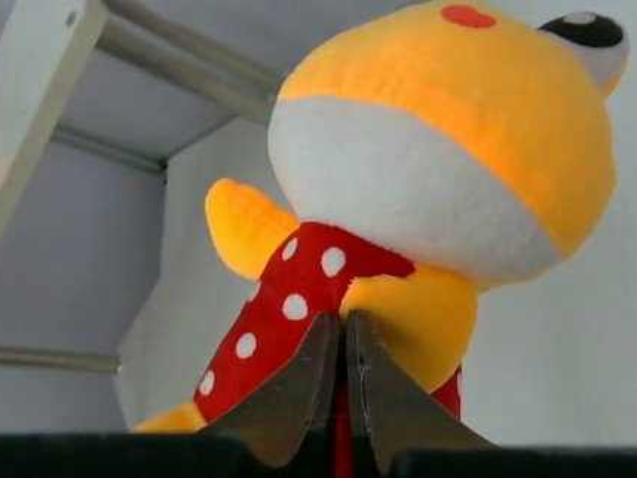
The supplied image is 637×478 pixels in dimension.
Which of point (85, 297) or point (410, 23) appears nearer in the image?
point (410, 23)

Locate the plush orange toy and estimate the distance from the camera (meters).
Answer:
[441, 149], 0.138 meters

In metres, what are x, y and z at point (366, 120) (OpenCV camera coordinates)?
(0.012, -0.029, 0.145)

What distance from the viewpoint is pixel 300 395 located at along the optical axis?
90 millimetres

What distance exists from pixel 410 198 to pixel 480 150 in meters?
0.02

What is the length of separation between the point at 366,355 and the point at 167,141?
0.97 m

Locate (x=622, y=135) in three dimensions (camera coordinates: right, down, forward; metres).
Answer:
(0.249, -0.085, 0.458)

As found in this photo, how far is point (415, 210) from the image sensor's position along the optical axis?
142 millimetres

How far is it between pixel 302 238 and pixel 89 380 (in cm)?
85.9

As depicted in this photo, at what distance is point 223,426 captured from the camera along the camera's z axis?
7.8cm

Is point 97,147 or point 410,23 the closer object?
point 410,23

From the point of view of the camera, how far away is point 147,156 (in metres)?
1.06

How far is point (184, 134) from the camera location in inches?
39.16

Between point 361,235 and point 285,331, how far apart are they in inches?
1.22

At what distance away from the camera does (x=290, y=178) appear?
6.36 inches

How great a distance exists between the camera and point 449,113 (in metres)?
0.14

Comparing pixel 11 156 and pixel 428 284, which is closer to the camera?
pixel 428 284

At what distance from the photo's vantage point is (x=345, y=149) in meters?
0.15
